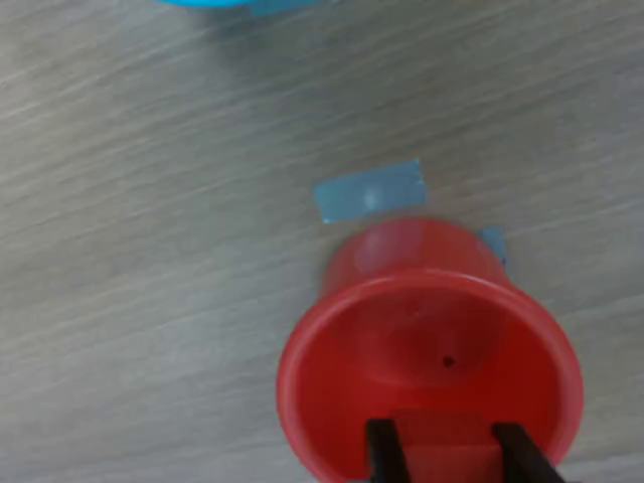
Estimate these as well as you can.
How far from the camera would you say the surface at (587, 217) is? (Unit: cm) Digits only.
24.4

how far away is the surface at (313, 90) from the camera in this shot
(Unit: cm) Digits only.
23.5

What is the Euclidean distance between the surface at (393, 31) and the surface at (587, 217)? (Unit: cm) Digits only.
10.5

Please tell me the depth of the surface at (235, 271) as seen from the camera. (Unit: cm) Digits only.
26.6

